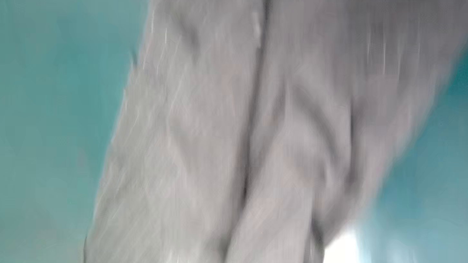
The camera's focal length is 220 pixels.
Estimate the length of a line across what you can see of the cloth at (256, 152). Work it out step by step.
True span: about 27.4 cm
Endpoints: (120, 112), (379, 188)
Span in the image = sqrt((379 - 120)^2 + (188 - 112)^2) = 270 px
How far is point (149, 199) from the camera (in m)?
0.25
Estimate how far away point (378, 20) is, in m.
0.16
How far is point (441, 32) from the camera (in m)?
0.16
